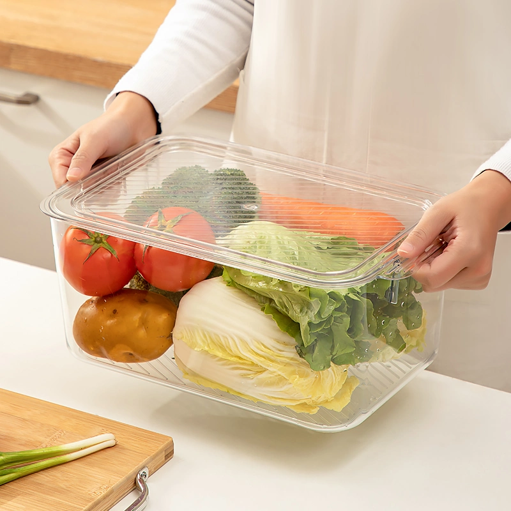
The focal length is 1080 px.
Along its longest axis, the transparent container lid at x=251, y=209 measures 13.8 in.
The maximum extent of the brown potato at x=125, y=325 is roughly 3.6 in.
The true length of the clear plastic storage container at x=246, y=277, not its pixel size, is 13.5 in.
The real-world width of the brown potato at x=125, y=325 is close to 2.5 in.
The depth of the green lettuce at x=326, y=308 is 34.1 in.
